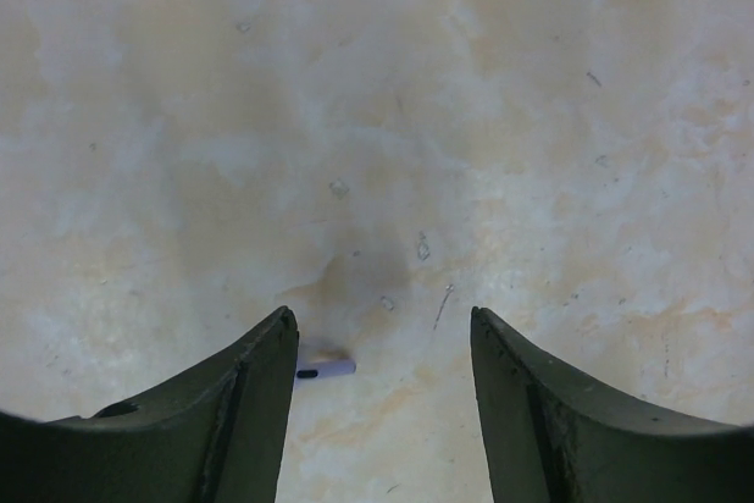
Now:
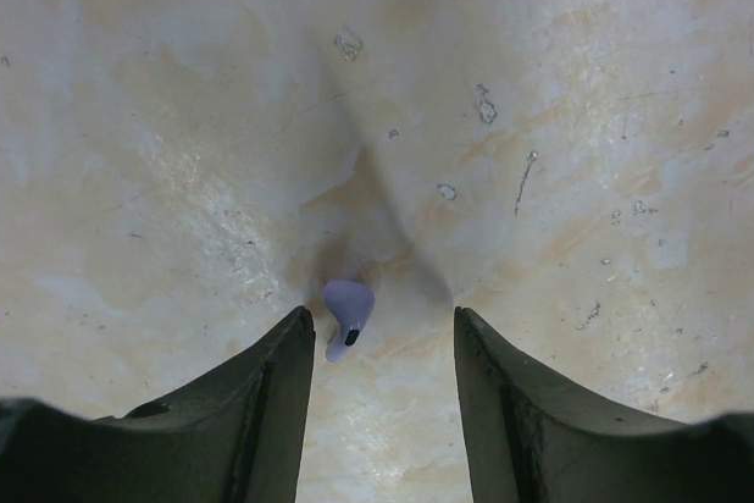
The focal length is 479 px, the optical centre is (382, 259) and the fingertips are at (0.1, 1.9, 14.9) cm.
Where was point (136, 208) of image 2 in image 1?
[146, 270]
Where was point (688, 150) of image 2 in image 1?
[553, 303]
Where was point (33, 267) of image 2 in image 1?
[31, 305]
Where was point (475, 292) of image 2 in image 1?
[397, 390]
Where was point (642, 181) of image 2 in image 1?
[523, 320]
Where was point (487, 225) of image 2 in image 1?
[413, 335]
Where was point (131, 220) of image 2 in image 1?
[137, 279]
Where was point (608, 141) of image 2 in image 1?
[501, 286]
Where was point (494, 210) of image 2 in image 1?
[419, 324]
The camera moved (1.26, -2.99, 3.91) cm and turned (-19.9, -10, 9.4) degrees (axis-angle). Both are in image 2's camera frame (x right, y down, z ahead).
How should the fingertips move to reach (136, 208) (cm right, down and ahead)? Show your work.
Match in image 1: (146, 270)
Lens distortion: small
With the camera's turn undone = (146, 270) rotated by (19.9, 10, -9.4) degrees = (227, 135)
Shift in x = 227 - 136 = 91 px
Pixels from centre = 227 - 382 = -155 px
Depth = (focal length · move right - pixels from centre · move ahead) / shift = (479 · 1.26 - (-155) · 3.91) / 91 = (603.54 - (-606.05)) / 91 = 1209.59 / 91 = 13.3 cm
Right of the camera = (x - centre x) · depth / focal length = (136 - 382) · 13.3 / 479 = -6.8 cm
Down from the camera = (y - centre y) · depth / focal length = (208 - 259) · 13.3 / 479 = -1.4 cm
From the fingertips = (right, down, depth) - fingertips = (-6.8, -1.4, 13.3) - (0.1, 1.9, 14.9) = (-6.9, -3.3, -1.6) cm
If I closed now, would that point be between the fingertips? no
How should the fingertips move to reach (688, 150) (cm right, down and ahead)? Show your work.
Match in image 1: (553, 303)
Lens distortion: small
With the camera's turn undone = (553, 303) rotated by (19.9, 10, -9.4) degrees = (656, 90)
Shift in y = 90 - 150 = -60 px
Pixels from centre = 90 - 259 = -169 px
Depth = (focal length · move down - pixels from centre · move ahead) / shift = (479 · (-2.99) - (-169) · 3.91) / (-60) = (-1432.21 - (-660.79)) / (-60) = -771.42 / (-60) = 12.9 cm
Right of the camera ≈ 8.4 cm
Down from the camera ≈ -3.0 cm
From the fingertips = (right, down, depth) - fingertips = (8.4, -3.0, 12.9) - (0.1, 1.9, 14.9) = (8.3, -4.9, -2.0) cm
If I closed now, would that point be between the fingertips? no
